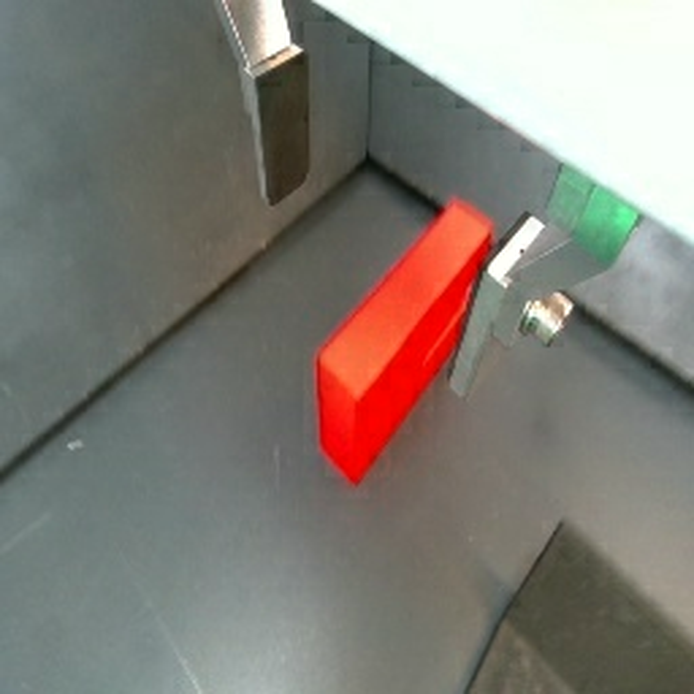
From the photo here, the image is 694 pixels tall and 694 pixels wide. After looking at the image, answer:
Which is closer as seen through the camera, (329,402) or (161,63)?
(329,402)

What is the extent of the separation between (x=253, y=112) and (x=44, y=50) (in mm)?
140

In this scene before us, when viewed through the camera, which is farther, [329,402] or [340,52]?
[340,52]

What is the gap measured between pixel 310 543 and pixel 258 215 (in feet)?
0.524

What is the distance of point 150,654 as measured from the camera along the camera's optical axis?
17.7cm

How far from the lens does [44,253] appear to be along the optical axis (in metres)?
0.214

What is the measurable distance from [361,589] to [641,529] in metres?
0.137

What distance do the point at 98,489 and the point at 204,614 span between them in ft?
0.246

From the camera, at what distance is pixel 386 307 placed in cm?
18.3

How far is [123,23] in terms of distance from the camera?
230 millimetres

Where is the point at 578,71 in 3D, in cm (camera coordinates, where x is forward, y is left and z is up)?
(6.2, -3.5, 3.1)

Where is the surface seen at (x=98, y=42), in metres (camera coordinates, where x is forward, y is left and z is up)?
(0.224, 0.128, 0.123)

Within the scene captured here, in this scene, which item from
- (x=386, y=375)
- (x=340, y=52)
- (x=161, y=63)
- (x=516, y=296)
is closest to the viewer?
(x=516, y=296)

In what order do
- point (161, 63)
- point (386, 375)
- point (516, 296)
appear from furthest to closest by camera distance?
point (161, 63) > point (386, 375) > point (516, 296)

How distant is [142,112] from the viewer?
23.6cm

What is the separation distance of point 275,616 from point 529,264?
152mm

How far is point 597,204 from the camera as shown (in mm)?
87

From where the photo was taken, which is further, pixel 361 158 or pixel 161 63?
pixel 361 158

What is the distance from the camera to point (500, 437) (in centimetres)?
22.5

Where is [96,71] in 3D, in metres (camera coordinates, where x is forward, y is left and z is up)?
(0.224, 0.129, 0.111)

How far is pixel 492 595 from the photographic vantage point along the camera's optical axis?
0.620ft

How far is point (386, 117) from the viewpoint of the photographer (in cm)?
31.7
